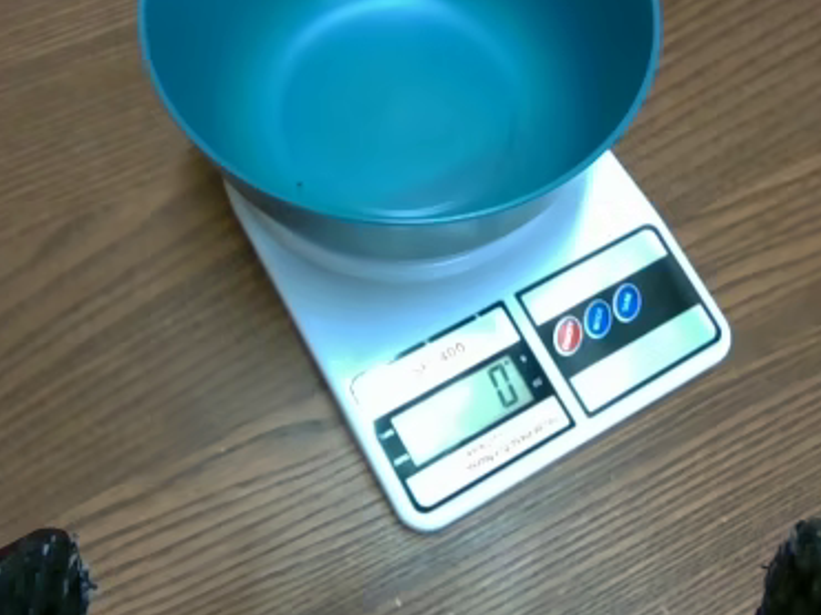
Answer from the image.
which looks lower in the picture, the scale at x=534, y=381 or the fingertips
the fingertips

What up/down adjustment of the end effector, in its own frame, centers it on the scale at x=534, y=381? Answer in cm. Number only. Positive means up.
-7.0

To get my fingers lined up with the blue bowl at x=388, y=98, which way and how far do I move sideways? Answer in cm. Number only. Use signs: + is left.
1.9

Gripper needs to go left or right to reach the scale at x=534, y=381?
right

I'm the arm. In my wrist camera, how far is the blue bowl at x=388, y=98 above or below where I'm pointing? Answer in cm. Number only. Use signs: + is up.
2.5

